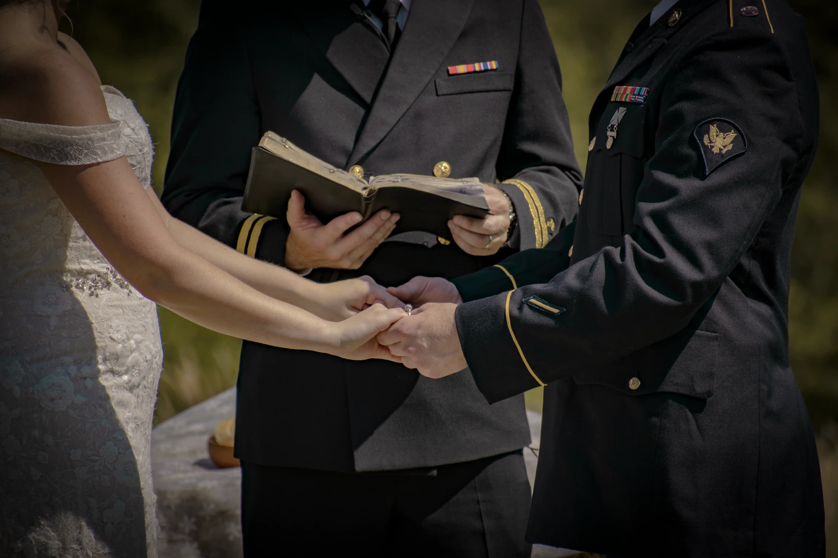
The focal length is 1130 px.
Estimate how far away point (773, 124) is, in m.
1.470
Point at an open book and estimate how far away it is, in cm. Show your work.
Pixel: (355, 190)
Endpoints: (248, 175), (488, 210)
Span in pixels = √((488 - 248)² + (210 - 175)²) = 243 px
True span ≈ 38.6 cm
Depth = focal length · true span / span in pixels = 1130 · 38.6 / 243 = 179.5 cm
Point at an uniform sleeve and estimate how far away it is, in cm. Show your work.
Pixel: (665, 227)
Endpoints: (496, 400), (790, 74)
Span in pixels = √((790 - 496)² + (400 - 74)²) = 439 px
True span ≈ 58.8 cm
Depth = focal length · true span / span in pixels = 1130 · 58.8 / 439 = 151.4 cm
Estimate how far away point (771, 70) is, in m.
1.479
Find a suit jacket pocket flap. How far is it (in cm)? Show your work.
Pixel: (664, 368)
Endpoints: (576, 381), (716, 358)
Span in pixels = √((716 - 576)² + (381 - 358)²) = 142 px
True span ≈ 19.4 cm
Depth = focal length · true span / span in pixels = 1130 · 19.4 / 142 = 154.4 cm
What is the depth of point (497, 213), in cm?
190.2
